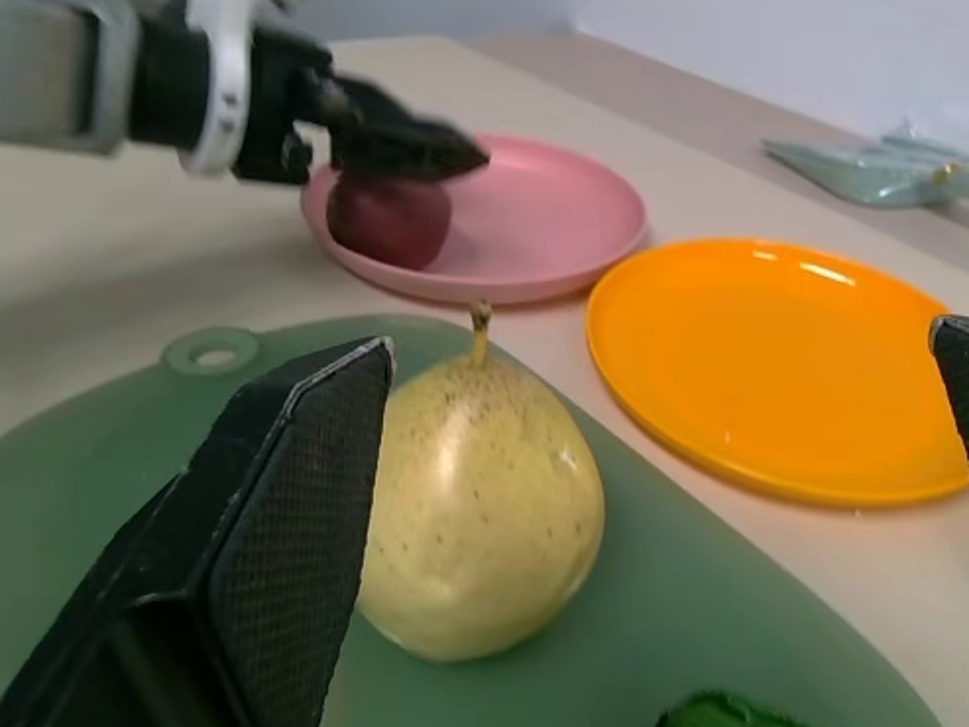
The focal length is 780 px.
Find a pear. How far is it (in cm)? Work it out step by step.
Position in the image: (488, 494)
Edges: (467, 659), (510, 362)
Span in pixels = sqrt((510 - 467)**2 + (659 - 362)**2) = 300 px
Real span ~ 7.8 cm
Depth = focal length * real span / span in pixels = 780 * 7.8 / 300 = 20.3 cm
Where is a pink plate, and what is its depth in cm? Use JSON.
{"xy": [545, 219], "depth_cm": 47.1}
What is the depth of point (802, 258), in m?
0.438
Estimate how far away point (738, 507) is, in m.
0.290
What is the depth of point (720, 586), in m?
0.255
